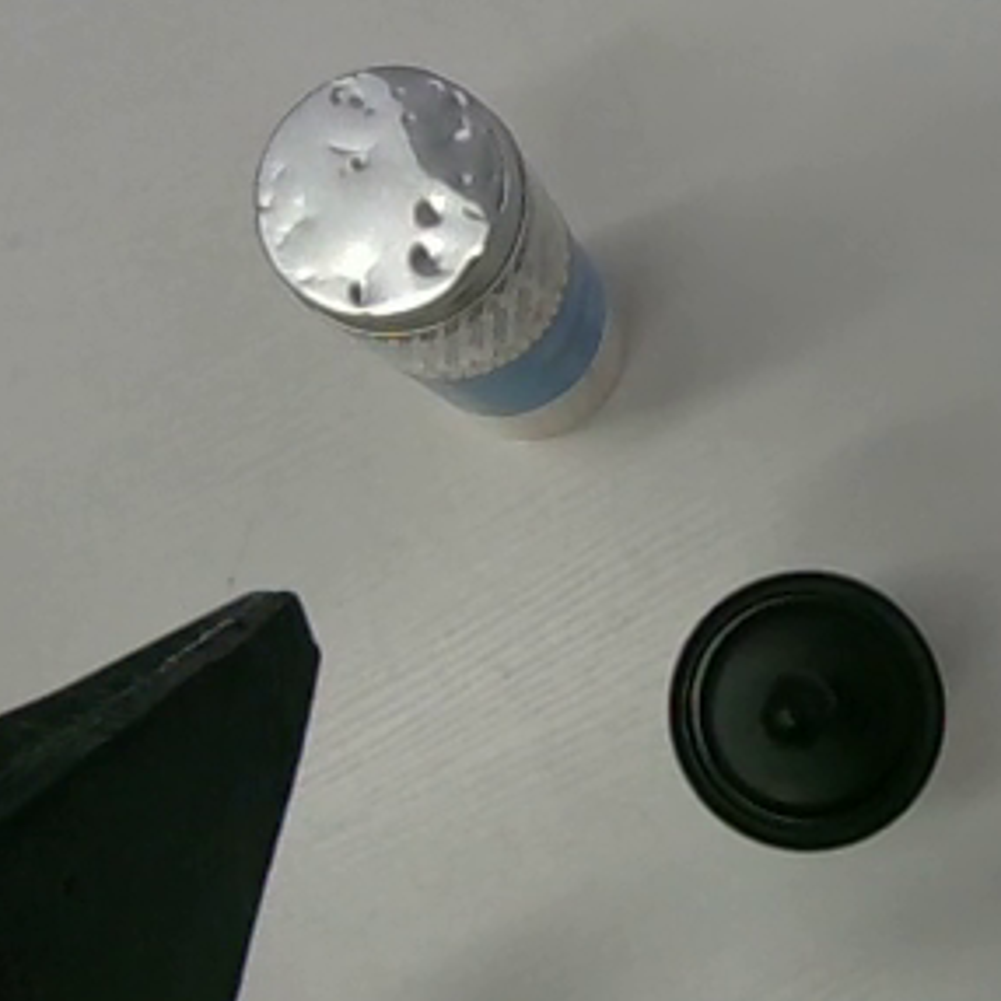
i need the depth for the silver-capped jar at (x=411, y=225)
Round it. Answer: 0.29 m
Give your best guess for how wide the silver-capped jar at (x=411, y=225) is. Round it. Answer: 0.05 m
